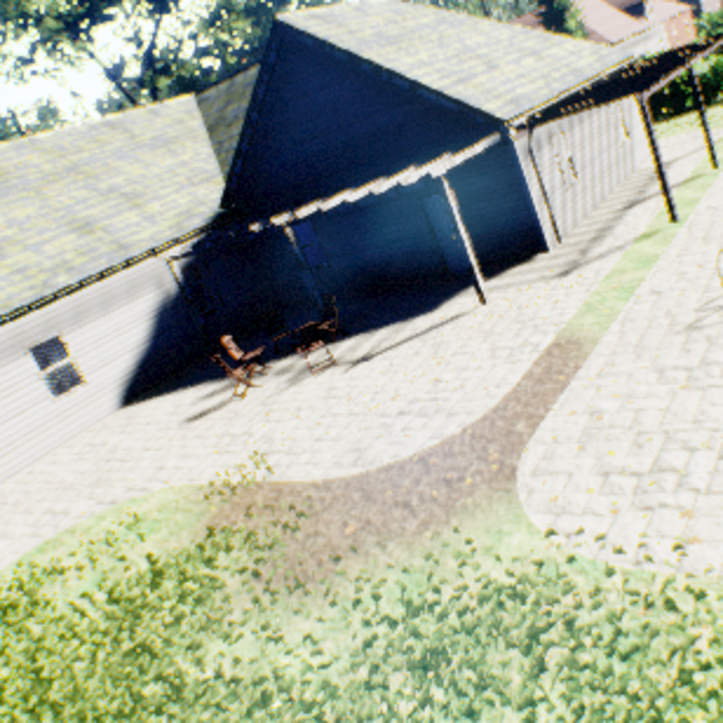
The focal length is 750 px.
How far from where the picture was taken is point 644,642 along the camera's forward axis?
6029 mm

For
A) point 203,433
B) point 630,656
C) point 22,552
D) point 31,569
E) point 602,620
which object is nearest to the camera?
point 630,656

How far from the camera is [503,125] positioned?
17.0 metres

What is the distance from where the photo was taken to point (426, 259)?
2073cm

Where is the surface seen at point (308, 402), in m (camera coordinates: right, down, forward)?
(-0.97, 0.75, 15.03)

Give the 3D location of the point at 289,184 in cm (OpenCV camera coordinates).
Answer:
(-204, -534, 2228)

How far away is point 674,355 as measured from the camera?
10.5m

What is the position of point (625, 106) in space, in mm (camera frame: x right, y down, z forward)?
(8856, -8541, 23797)

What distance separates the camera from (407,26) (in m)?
21.1

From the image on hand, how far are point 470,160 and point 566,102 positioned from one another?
128 inches

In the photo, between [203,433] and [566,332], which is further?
[203,433]

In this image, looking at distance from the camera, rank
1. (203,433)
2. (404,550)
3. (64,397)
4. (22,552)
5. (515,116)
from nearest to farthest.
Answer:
1. (404,550)
2. (22,552)
3. (203,433)
4. (515,116)
5. (64,397)

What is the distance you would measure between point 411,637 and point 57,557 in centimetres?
765

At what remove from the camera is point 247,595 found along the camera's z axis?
9355 mm

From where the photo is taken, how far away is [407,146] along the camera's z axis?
19358mm

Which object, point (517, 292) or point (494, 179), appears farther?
point (494, 179)

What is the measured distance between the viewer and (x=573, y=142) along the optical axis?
66.7 ft

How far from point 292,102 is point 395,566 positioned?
15.7 metres

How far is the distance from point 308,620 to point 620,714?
369cm

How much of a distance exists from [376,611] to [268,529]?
316cm

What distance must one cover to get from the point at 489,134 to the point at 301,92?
5744 mm

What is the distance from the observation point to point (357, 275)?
883 inches

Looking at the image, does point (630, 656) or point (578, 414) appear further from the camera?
point (578, 414)
